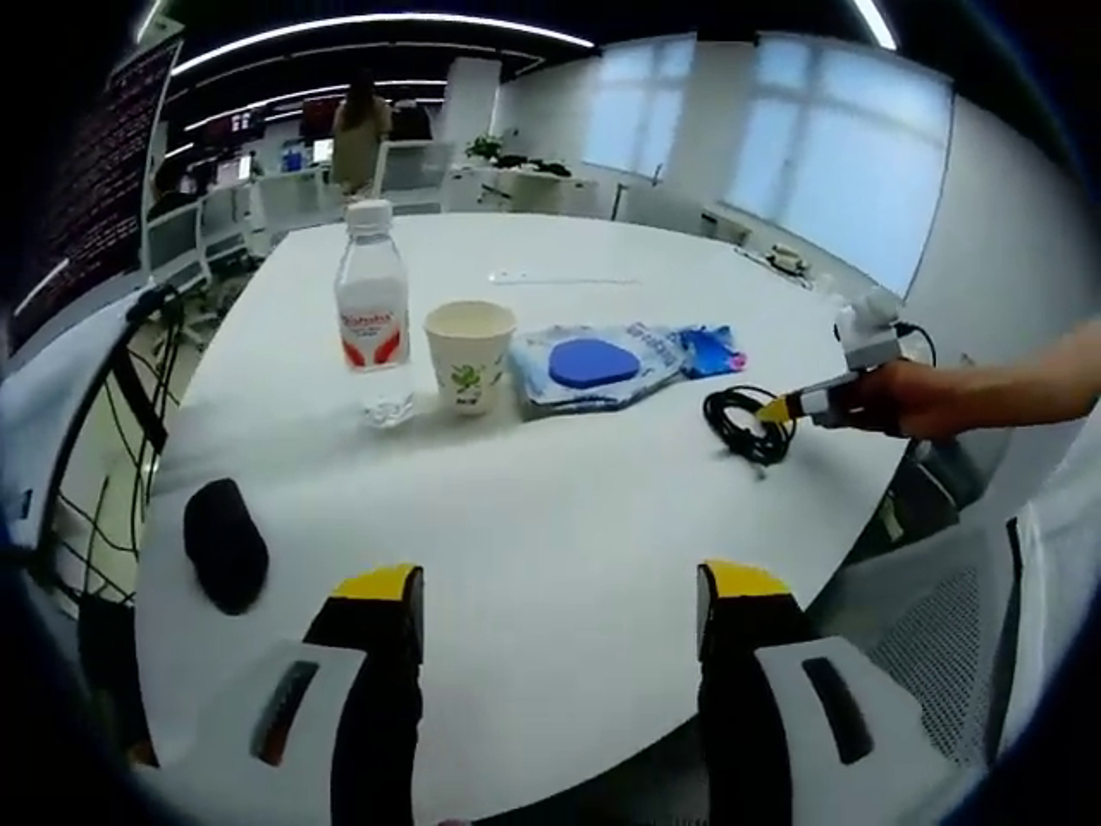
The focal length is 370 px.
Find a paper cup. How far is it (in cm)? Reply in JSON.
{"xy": [468, 355], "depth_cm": 26.2}
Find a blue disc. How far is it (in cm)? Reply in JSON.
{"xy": [594, 365], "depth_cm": 38.2}
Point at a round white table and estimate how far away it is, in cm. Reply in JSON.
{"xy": [568, 534], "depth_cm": 23.7}
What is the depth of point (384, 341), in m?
0.229
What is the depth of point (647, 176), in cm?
299.6
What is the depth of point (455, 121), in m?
4.414
